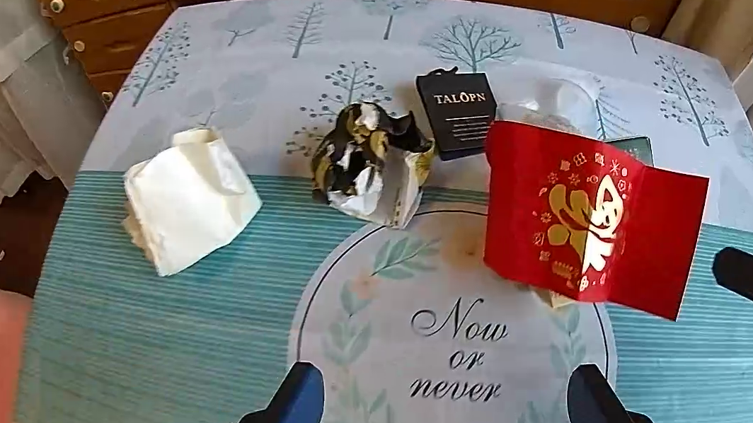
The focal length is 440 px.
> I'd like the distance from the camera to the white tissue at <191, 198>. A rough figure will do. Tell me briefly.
About 9 inches.
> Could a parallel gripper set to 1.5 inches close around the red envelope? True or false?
False.
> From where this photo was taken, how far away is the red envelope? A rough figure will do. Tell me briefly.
Roughly 9 inches from the viewpoint.
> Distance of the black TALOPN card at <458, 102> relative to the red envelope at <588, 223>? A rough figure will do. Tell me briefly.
roughly 6 inches
